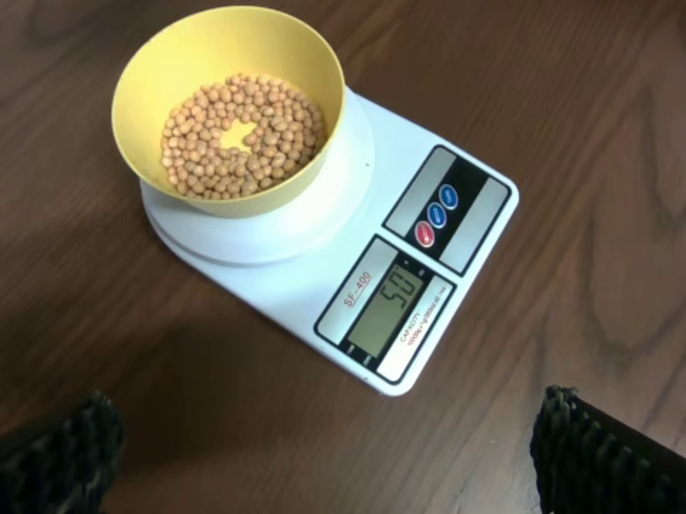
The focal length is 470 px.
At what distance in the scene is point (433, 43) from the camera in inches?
13.72

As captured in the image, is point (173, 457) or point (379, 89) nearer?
point (173, 457)

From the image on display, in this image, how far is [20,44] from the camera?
0.36 metres

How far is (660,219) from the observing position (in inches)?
11.62

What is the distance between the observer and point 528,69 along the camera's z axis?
33.9 cm

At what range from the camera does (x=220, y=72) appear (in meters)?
0.28

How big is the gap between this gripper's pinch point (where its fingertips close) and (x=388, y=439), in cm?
17.1

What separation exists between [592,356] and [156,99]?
0.933 feet

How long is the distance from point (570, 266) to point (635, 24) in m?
0.21

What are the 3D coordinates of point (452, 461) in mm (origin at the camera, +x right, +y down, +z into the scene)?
(58, 109, 246)

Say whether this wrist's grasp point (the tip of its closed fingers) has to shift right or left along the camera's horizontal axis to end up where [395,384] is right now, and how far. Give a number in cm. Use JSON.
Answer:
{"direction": "right", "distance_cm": 3.1}

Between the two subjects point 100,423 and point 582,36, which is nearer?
point 100,423

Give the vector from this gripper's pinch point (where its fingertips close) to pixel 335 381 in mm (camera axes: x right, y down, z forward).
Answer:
(-1, 37, 167)

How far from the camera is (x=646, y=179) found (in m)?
0.30

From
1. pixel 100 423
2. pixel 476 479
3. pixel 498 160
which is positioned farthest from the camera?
pixel 498 160

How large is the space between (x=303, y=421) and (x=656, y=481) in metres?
0.21

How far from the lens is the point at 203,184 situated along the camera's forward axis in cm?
25.2

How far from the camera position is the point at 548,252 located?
288 mm

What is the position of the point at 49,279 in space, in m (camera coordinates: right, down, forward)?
(-0.185, 0.014, 0.286)

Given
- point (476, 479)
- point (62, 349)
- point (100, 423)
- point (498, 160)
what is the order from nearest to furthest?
point (100, 423) → point (476, 479) → point (62, 349) → point (498, 160)

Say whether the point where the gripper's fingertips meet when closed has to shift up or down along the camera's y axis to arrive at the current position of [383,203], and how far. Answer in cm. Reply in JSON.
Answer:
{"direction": "up", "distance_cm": 6.6}

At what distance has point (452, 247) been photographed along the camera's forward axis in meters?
0.27

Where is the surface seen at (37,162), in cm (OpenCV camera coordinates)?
(-21.4, -6.7, 31.8)

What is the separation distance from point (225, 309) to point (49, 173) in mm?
164

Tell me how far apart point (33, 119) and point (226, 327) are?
0.722 feet

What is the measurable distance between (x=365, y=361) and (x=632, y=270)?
0.17 meters
